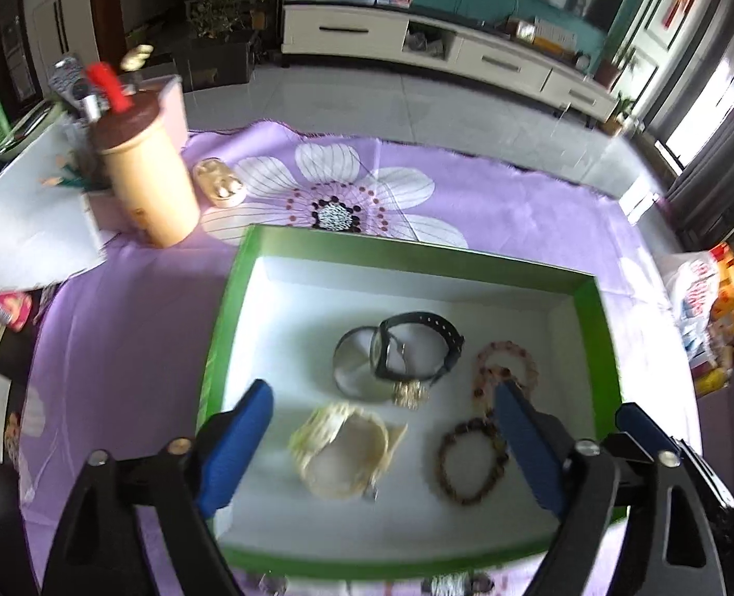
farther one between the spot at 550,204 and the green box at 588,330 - The spot at 550,204
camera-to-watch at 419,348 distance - 24.8cm
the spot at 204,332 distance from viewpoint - 23.1cm
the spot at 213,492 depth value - 6.5cm
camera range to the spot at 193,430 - 19.4cm
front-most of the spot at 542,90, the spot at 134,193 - The spot at 134,193
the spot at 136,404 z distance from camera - 19.3cm
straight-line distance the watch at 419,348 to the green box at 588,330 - 14.7cm
